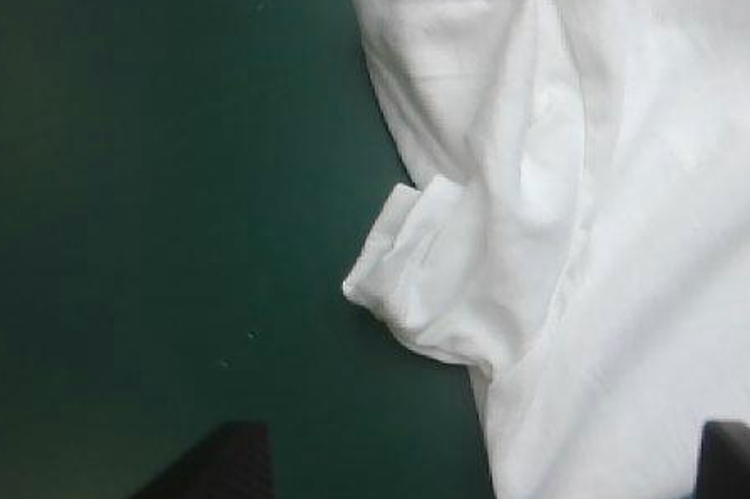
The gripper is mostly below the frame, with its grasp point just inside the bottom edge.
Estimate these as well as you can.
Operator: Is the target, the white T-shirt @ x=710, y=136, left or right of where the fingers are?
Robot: Relative to the end effector, the white T-shirt falls on the right.
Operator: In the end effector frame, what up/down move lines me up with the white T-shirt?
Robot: Seen from the wrist camera, the white T-shirt sits off the gripper axis vertically, at 0.2 in up.
